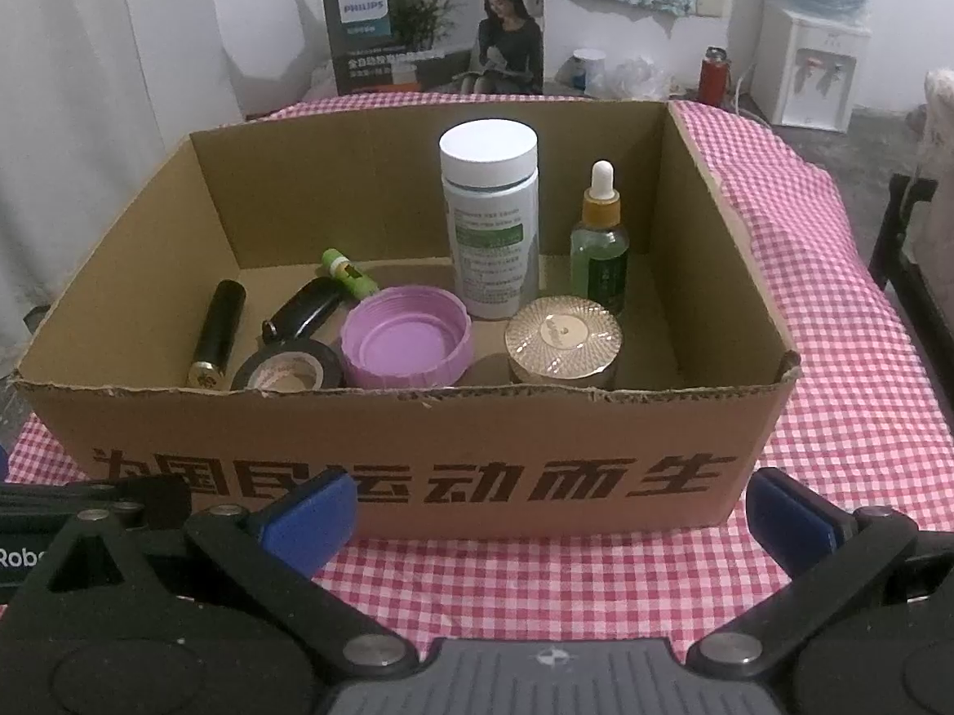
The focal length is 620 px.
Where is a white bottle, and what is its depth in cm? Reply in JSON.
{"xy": [490, 216], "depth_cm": 32.0}
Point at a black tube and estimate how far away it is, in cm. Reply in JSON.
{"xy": [218, 331], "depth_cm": 33.3}
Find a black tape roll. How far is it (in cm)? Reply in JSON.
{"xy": [284, 371], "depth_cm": 32.4}
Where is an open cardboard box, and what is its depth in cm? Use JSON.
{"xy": [412, 466], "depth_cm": 21.9}
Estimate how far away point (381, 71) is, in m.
1.110
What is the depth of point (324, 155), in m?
0.369
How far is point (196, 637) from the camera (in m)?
0.052
